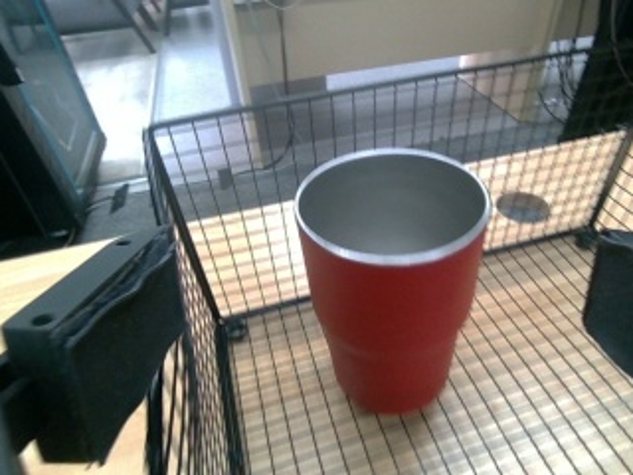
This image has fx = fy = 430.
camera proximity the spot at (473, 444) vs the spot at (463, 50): The spot at (473, 444).
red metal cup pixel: (384, 238)
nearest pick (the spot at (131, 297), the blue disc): No blue disc visible.
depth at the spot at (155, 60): 2.7 metres.
